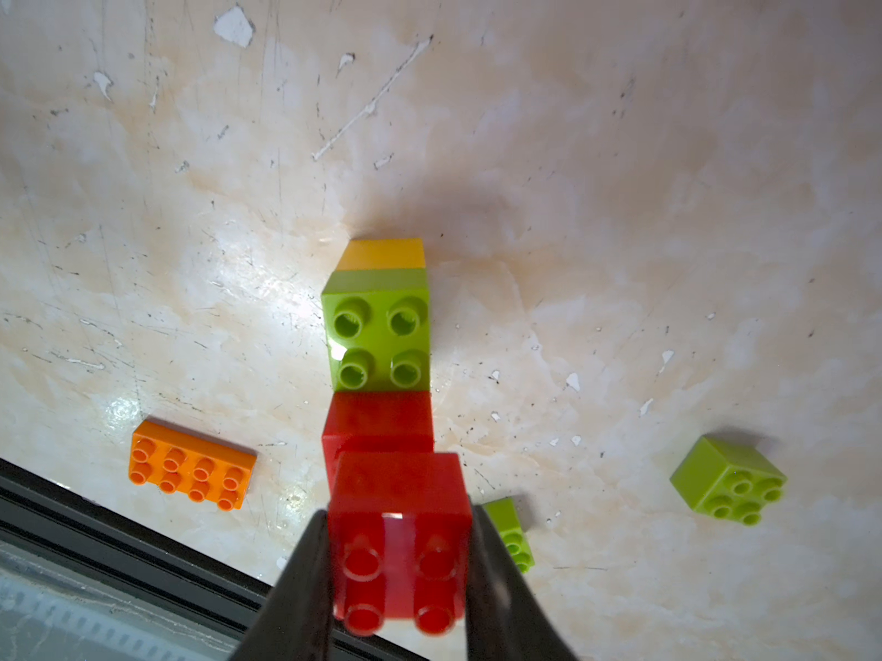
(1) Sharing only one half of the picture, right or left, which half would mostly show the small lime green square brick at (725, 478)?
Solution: Right
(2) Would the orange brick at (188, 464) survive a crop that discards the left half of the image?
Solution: No
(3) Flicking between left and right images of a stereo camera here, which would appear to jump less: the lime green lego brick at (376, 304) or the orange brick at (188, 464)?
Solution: The orange brick
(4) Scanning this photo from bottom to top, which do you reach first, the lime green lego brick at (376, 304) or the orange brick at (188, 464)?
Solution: The orange brick
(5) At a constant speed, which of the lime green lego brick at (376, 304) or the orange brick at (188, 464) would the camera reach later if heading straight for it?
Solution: The orange brick
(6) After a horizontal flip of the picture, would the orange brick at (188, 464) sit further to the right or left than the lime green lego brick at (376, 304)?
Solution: Right
